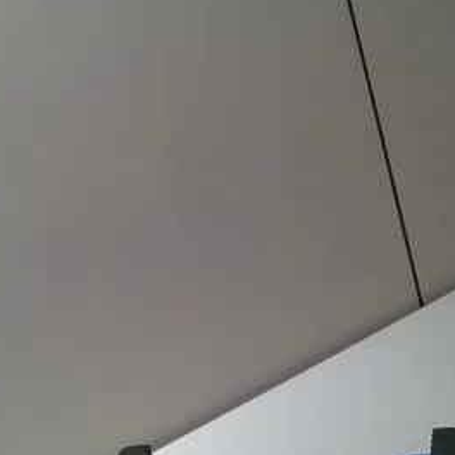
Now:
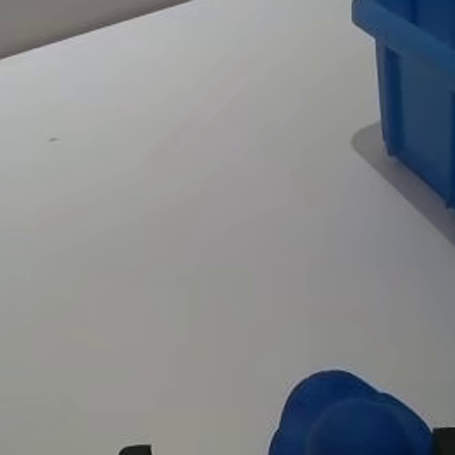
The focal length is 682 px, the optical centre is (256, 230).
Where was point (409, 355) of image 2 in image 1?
out of view
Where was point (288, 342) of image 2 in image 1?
out of view
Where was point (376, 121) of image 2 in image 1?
out of view
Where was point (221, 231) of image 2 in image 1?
out of view
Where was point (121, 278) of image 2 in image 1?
out of view
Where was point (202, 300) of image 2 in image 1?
out of view
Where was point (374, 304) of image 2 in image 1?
out of view
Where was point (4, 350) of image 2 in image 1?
out of view
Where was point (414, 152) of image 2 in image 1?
out of view
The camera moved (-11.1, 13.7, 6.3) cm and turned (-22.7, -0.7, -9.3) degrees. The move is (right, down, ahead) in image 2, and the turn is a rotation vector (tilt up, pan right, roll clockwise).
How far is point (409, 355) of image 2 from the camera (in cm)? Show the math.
Same point in image 1: out of view, so can't triangulate
Depth by eye ≈ 22.7 cm
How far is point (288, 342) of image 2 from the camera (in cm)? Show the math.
Same point in image 1: out of view, so can't triangulate
Depth by eye ≈ 23.8 cm
